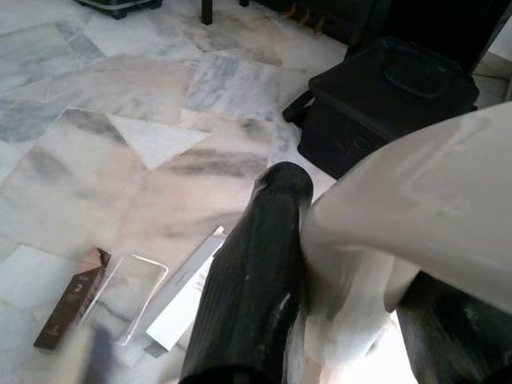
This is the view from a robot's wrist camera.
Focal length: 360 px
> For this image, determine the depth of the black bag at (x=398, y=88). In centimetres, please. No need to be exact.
approximately 104 cm
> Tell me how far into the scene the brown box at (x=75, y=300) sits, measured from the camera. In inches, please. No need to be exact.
approximately 27 in
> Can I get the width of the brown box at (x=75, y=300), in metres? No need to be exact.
approximately 0.05 m
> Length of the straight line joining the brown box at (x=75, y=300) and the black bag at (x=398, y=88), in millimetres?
approximately 954 mm
